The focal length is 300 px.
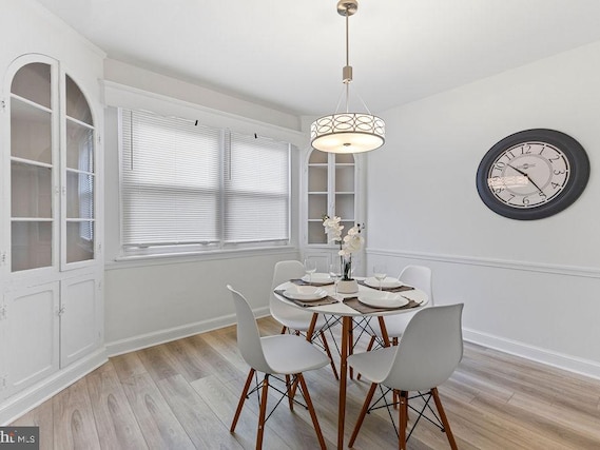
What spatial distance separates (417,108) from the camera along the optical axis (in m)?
3.57

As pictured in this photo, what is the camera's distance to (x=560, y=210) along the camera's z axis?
2530mm

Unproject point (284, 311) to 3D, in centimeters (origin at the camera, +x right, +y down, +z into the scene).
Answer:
(-13, 74, 256)

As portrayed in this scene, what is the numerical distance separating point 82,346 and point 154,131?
2.05 metres

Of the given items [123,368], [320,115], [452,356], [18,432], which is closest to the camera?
[452,356]

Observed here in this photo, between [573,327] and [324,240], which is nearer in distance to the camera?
[573,327]

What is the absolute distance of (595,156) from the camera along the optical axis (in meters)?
2.39

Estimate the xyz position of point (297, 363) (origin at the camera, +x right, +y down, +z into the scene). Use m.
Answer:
(-0.01, 0.78, 1.67)

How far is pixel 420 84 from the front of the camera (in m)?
3.16

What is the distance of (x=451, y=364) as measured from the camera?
4.87ft

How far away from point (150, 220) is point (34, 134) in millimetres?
1151

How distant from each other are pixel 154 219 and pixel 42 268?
1043 mm

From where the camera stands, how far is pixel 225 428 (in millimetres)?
1825

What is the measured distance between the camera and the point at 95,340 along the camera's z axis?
8.53ft

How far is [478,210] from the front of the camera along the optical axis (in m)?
3.05

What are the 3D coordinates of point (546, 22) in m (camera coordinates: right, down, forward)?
(1.80, -1.48, 2.15)

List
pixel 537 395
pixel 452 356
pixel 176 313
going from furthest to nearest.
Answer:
pixel 176 313
pixel 537 395
pixel 452 356

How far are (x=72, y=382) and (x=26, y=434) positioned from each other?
1.98 ft

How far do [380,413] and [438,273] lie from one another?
190 centimetres

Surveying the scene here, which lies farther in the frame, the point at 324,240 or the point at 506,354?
the point at 324,240

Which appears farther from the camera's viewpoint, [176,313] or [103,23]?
[176,313]

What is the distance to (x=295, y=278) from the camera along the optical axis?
9.02ft

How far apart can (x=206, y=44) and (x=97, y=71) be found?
3.31 ft
